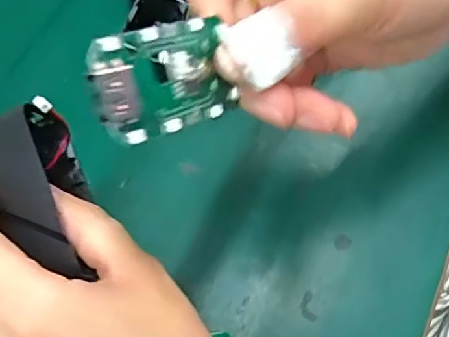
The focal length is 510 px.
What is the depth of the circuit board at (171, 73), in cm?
15.3
